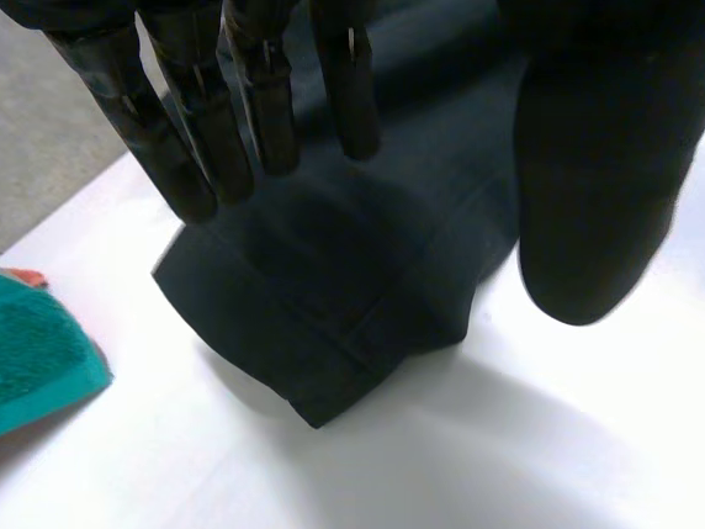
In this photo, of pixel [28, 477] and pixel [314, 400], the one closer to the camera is pixel [314, 400].
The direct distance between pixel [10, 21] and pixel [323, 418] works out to 0.61 m.
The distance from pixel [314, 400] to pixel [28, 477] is 0.17 m.
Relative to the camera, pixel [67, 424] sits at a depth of 0.26 m.
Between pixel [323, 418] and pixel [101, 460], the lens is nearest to pixel [323, 418].
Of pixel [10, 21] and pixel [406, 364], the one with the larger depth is pixel [10, 21].
